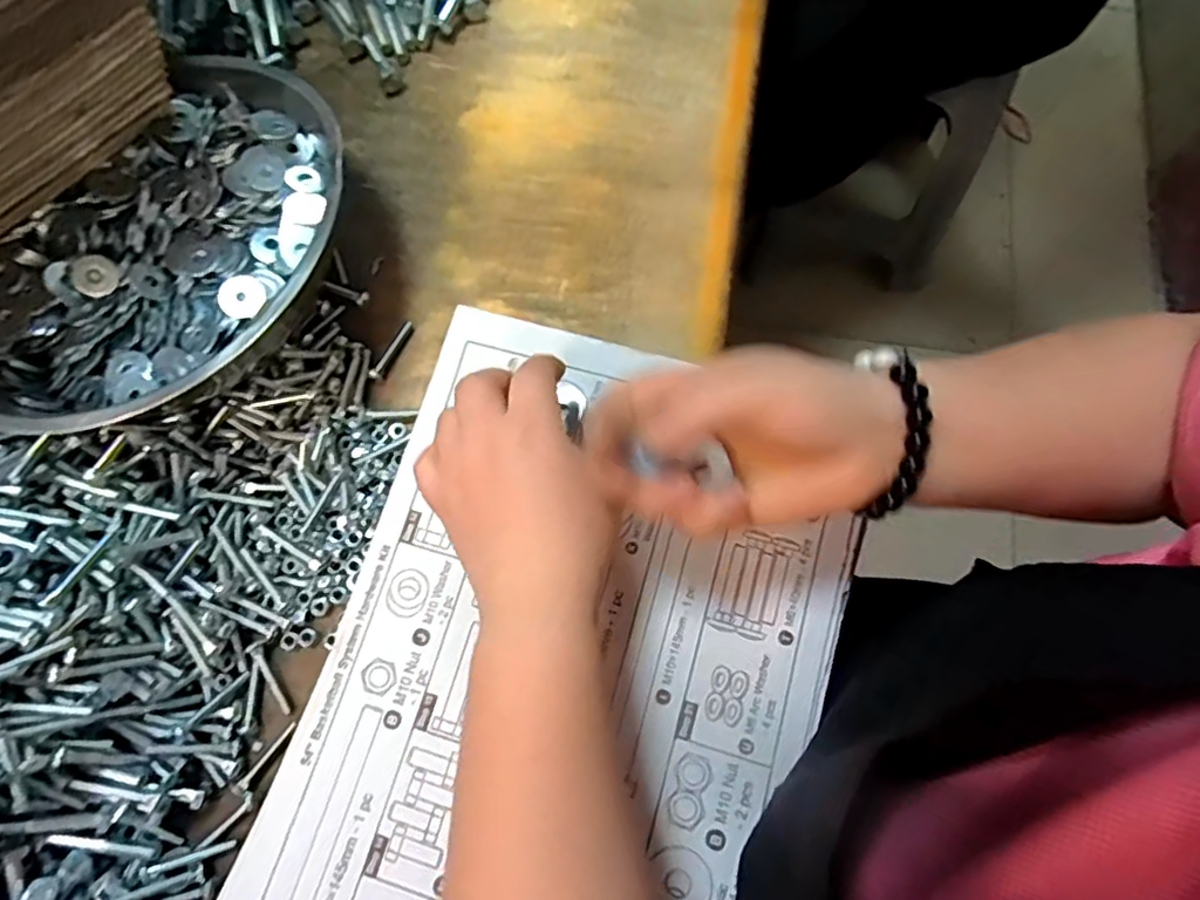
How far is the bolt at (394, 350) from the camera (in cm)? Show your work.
Endpoints: (413, 324), (373, 379)
Real size: about 4.3 cm
Size in pixels = sqrt((413 - 373)^2 + (379 - 324)^2) = 68 px
Focal length: about 670 px
Distance = focal length * real size / size in pixels = 670 * 4.3 / 68 = 42.4 cm
